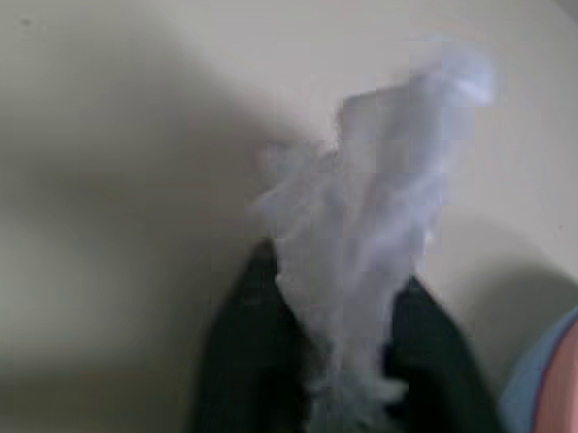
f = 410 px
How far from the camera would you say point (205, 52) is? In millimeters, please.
128

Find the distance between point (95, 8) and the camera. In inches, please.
4.4

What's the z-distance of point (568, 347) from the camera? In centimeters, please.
11.6

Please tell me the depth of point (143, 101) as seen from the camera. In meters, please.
0.109

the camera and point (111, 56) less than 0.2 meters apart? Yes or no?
Yes

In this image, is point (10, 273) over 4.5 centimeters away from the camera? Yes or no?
Yes

